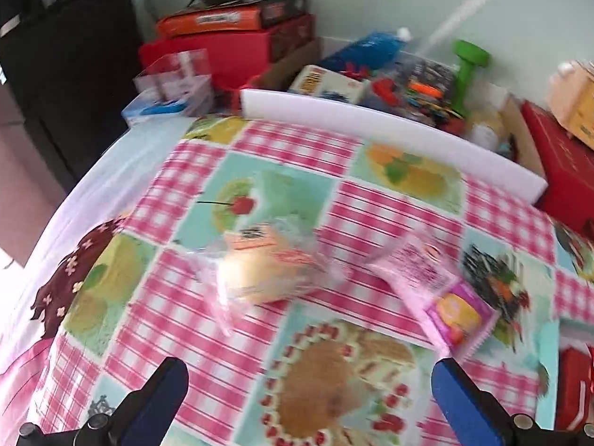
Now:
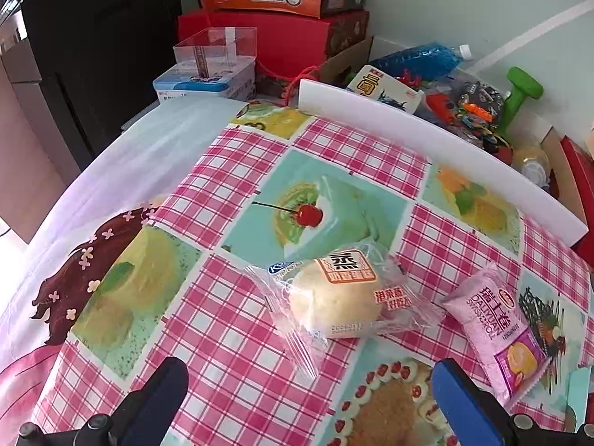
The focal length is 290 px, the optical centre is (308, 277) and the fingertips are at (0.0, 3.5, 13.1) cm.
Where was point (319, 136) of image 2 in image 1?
[254, 137]
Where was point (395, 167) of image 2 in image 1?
[323, 151]
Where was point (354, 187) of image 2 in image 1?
[285, 176]
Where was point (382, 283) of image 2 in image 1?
[286, 247]
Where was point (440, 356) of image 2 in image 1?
[371, 317]
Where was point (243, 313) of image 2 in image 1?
[189, 292]
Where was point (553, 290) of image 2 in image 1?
[506, 245]
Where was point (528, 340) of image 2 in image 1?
[463, 291]
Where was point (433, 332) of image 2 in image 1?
[359, 293]
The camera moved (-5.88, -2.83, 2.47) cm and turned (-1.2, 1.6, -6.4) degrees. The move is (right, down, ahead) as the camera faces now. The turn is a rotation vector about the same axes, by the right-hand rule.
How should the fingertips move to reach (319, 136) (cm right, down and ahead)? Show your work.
In image 1: (254, 137)
Lens distortion: too large to triangulate
Estimated depth: about 25.8 cm
Right of the camera: about 1.1 cm
Down from the camera: about -13.7 cm
From the fingertips = (right, down, depth) - fingertips = (1.1, -13.7, 25.8) - (0.0, 3.5, 13.1) = (1.1, -17.2, 12.7) cm
Would the fingertips close on that exact spot? no
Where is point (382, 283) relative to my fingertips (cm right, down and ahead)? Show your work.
In image 1: (286, 247)
Lens distortion: small
Corrected for the turn = (286, 247) rotated by (1.2, -1.6, 6.4) degrees = (282, 238)
Parallax in x = 282 - 382 = -100 px
Pixels from centre = 282 - 308 = -26 px
Depth = (focal length * move right - pixels from centre * move ahead) / parallax = (290 * (-5.88) - (-26) * 2.47) / (-100) = (-1705.2 - (-64.22)) / (-100) = -1640.98 / (-100) = 16.4 cm
Right of the camera = (x - centre x) * depth / focal length = (382 - 308) * 16.4 / 290 = 4.2 cm
Down from the camera = (y - centre y) * depth / focal length = (283 - 277) * 16.4 / 290 = 0.3 cm
From the fingertips = (right, down, depth) - fingertips = (4.2, 0.3, 16.4) - (0.0, 3.5, 13.1) = (4.2, -3.2, 3.3) cm
Would the fingertips close on that exact spot? no
